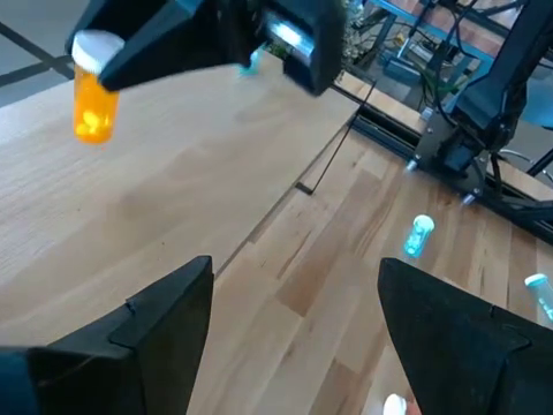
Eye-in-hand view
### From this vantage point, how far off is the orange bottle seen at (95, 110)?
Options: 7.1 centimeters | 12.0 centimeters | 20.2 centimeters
20.2 centimeters

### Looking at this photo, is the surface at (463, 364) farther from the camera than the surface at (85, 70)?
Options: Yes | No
No

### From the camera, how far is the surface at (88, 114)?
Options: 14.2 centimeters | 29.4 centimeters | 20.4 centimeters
20.4 centimeters

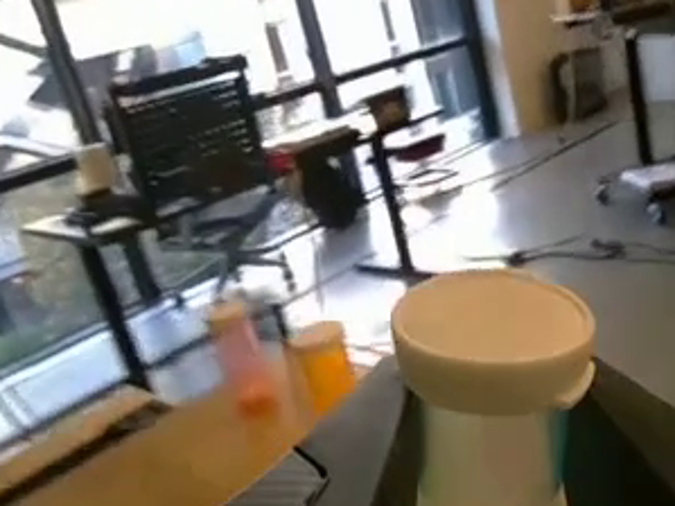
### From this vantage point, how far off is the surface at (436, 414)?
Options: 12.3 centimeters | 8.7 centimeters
8.7 centimeters

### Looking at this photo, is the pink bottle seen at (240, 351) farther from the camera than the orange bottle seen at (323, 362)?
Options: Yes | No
Yes

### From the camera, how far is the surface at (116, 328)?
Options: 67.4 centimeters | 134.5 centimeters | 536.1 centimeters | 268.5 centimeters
268.5 centimeters

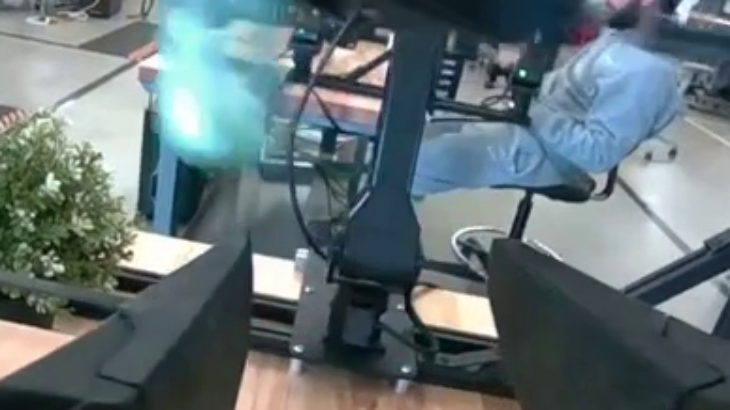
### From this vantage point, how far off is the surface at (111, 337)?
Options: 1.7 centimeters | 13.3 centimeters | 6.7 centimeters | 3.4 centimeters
6.7 centimeters

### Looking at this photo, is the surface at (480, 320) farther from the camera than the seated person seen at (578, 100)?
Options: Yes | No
No

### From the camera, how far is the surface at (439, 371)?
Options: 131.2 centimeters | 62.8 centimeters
62.8 centimeters

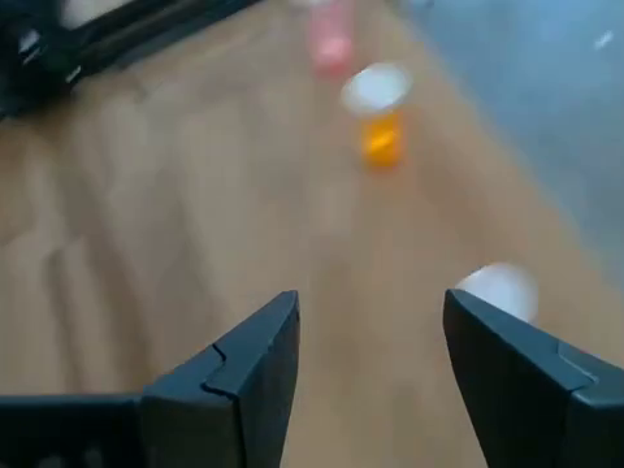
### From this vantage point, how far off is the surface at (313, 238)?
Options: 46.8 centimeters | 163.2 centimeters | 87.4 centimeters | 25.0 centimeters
25.0 centimeters

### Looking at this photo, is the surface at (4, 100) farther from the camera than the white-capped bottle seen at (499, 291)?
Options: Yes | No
Yes

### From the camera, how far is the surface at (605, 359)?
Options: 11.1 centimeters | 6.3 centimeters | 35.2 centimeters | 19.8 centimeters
19.8 centimeters

